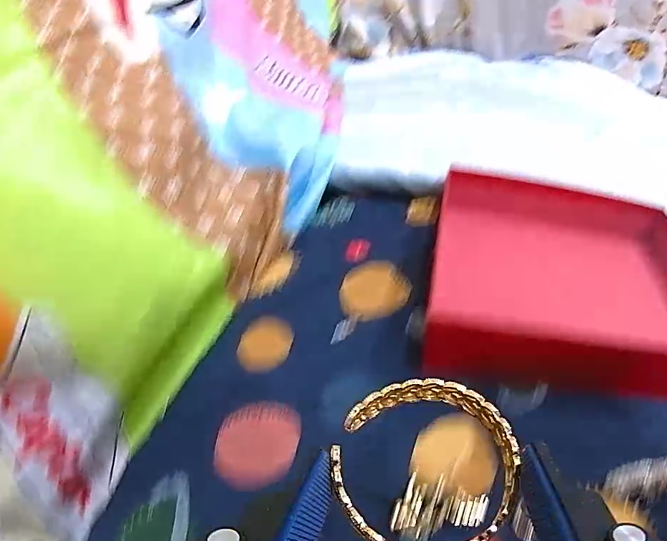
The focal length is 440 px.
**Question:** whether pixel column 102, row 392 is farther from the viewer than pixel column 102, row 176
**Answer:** nope

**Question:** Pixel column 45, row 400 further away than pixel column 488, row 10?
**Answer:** nope

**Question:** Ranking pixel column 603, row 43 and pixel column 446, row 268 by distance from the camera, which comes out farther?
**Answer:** pixel column 603, row 43

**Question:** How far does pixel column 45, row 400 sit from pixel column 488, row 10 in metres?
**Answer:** 1.215

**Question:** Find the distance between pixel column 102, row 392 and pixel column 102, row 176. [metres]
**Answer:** 0.142

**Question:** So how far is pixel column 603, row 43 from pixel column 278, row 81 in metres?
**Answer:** 0.925

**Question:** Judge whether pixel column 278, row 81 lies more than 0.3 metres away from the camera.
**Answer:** yep

